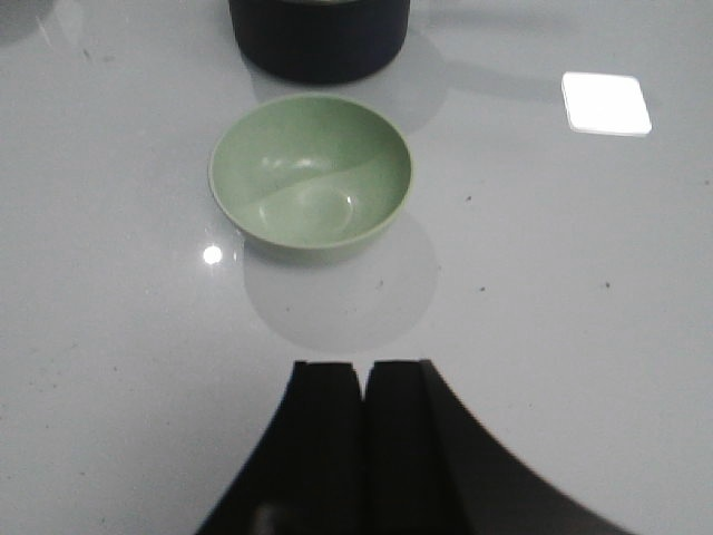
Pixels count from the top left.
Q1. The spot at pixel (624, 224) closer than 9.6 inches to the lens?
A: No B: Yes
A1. A

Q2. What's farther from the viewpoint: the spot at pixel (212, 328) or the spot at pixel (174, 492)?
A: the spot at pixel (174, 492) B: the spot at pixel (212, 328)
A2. B

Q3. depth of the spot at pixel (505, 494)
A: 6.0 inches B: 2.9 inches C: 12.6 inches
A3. B

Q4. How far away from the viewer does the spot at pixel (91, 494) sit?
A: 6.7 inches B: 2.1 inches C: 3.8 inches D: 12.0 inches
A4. D

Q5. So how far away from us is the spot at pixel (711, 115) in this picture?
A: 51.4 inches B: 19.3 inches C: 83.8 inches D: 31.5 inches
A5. B

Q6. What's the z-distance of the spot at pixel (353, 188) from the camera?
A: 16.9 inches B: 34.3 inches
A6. A

